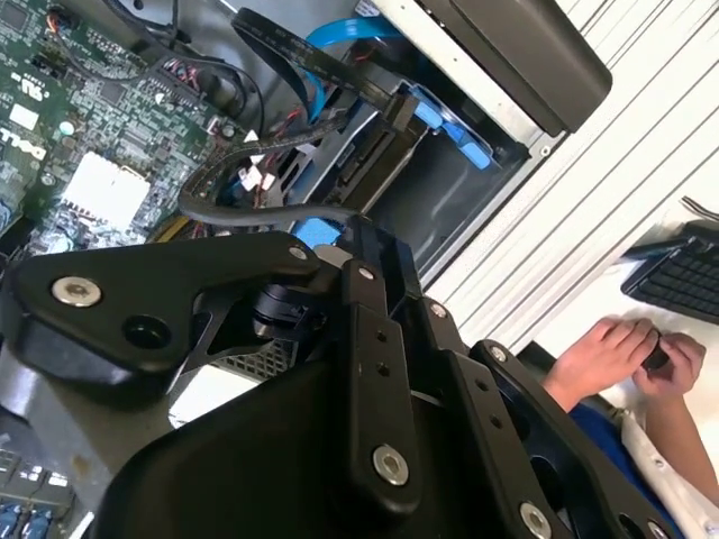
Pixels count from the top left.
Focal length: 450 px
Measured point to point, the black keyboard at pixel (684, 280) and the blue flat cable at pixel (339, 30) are 640 millimeters apart.
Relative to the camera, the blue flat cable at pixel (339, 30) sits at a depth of 170 millimeters.
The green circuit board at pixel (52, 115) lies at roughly 287 millimeters from the camera.
